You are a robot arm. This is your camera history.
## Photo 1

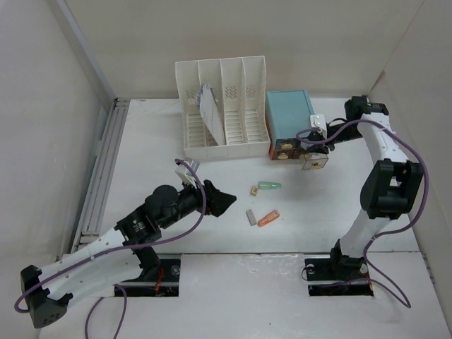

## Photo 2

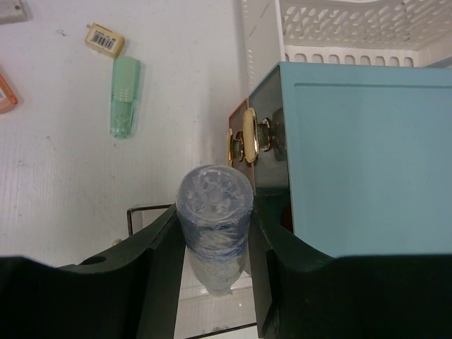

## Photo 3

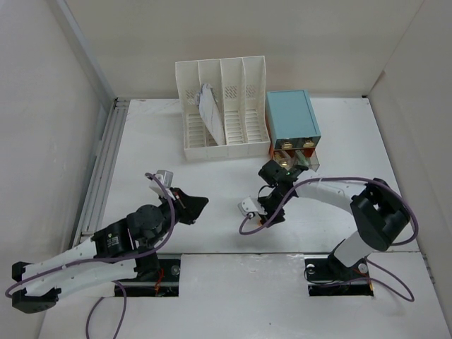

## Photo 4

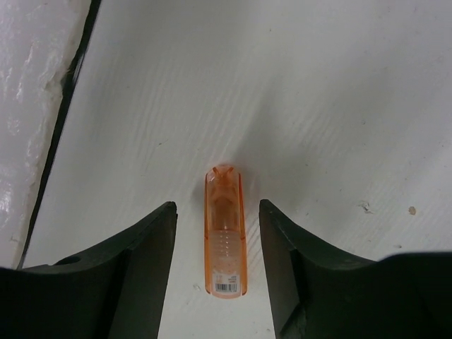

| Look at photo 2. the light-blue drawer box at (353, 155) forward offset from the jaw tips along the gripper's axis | 4.6 cm |
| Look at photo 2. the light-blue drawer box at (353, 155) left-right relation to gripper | Right |
